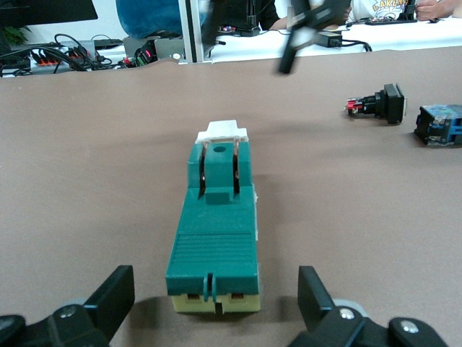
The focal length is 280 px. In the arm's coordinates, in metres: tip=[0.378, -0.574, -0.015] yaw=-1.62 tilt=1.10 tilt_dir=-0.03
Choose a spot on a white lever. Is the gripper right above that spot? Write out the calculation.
White lever: at (224, 130)
Going straight down, the gripper lands at: (215, 282)
Error right in the image ≈ 0.007 m
Error up in the image ≈ 0.093 m
Image right, in the arm's axes = (cos(yaw), sin(yaw)) = (cos(-1.62), sin(-1.62)) = (-0.049, -0.999)
Image up, in the arm's axes = (-sin(yaw), cos(yaw)) = (0.999, -0.049)
Move = error right × image right + error up × image up = 0.007 × (-0.049, -0.999) + 0.093 × (0.999, -0.049) = (0.093, -0.012) m
New position = tip + move = (0.378, -0.574) + (0.093, -0.012) = (0.471, -0.586) m
Length of the move = √(0.093² + (-0.012)²) = 0.094 m
Lined up (within 0.02 m)? 0.094 ≥ 0.02, so no
